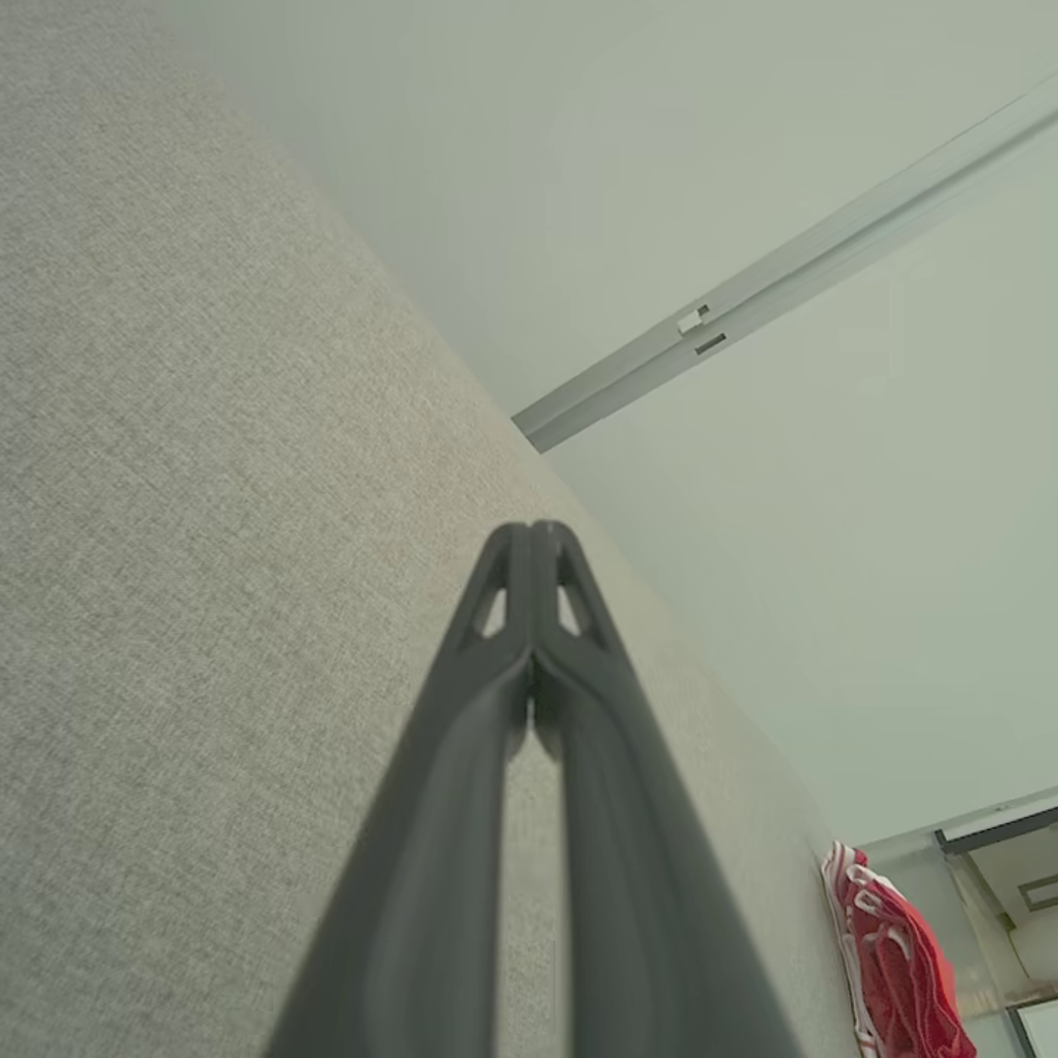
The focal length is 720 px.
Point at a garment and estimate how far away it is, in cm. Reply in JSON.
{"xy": [898, 954], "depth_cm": 50.1}
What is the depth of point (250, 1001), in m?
0.177
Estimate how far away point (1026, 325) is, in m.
0.750
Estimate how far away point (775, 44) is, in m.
0.619
